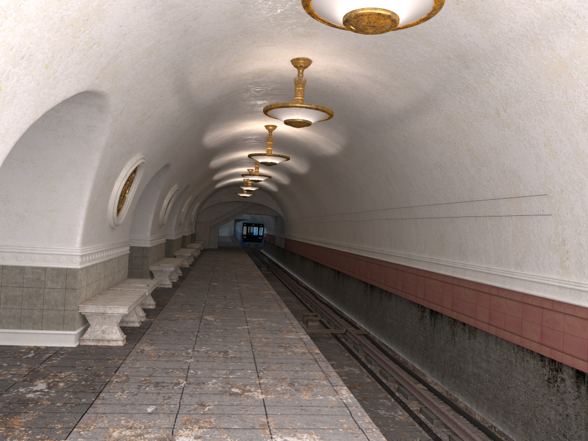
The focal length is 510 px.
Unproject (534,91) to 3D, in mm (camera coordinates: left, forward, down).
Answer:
(-2441, 5159, -1306)

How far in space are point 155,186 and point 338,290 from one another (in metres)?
7.71

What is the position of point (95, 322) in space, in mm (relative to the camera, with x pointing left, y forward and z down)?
(2538, 6514, 1311)

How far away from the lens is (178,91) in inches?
273

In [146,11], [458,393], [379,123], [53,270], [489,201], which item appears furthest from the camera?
[379,123]

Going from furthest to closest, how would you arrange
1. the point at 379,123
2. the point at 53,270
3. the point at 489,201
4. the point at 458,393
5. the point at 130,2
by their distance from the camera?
the point at 379,123
the point at 458,393
the point at 489,201
the point at 53,270
the point at 130,2

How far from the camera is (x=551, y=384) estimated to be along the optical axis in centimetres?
600

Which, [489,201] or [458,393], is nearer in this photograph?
[489,201]

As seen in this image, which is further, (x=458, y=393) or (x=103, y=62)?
(x=458, y=393)

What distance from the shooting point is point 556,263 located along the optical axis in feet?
19.2

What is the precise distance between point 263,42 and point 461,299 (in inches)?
195

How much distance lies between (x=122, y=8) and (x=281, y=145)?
10.7 m

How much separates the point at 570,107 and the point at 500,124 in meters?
1.17

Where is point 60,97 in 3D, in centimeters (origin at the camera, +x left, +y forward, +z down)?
(193, 420, -101)

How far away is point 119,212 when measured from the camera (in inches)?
326

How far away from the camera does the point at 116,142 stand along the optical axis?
6433mm

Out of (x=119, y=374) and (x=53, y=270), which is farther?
(x=53, y=270)

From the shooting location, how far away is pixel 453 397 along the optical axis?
8303 millimetres

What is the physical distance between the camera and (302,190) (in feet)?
67.4

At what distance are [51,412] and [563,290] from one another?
17.4ft

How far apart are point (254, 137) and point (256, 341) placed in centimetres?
757

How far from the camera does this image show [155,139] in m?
8.20

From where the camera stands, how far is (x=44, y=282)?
20.7ft
